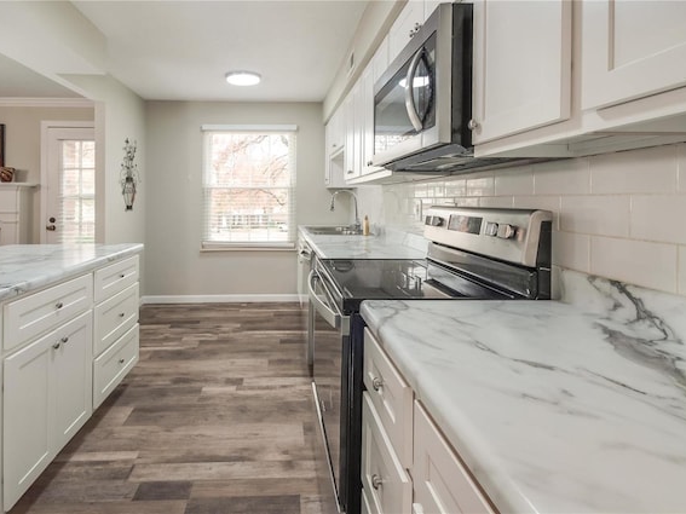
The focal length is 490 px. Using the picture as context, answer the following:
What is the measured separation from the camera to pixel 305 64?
427cm

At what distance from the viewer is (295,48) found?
3.87 metres

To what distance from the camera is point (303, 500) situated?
75.6 inches

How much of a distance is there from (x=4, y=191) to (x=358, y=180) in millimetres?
4340

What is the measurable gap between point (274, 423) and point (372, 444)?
1.47m

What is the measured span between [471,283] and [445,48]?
0.77m

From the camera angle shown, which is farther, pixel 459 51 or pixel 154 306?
pixel 154 306

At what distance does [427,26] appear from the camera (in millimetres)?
1487

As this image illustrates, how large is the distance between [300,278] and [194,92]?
230cm

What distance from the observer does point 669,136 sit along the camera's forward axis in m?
0.93

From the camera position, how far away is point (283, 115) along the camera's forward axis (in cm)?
577

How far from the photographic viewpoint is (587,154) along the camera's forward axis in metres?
1.27

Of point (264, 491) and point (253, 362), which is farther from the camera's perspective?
point (253, 362)

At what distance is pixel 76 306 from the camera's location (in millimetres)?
2232

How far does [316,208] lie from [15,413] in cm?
437

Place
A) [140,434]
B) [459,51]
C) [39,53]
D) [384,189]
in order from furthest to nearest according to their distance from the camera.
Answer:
[384,189], [39,53], [140,434], [459,51]

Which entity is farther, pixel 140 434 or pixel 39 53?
pixel 39 53

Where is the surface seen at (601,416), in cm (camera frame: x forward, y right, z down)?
(62, 33, 20)

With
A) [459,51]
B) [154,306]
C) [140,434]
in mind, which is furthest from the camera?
[154,306]

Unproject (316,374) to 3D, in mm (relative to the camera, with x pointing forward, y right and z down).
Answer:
(2367, -127, 562)

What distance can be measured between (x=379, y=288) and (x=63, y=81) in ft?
11.4

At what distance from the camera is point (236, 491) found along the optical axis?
198 cm

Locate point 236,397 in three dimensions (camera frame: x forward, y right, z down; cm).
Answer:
(296, -63, 84)
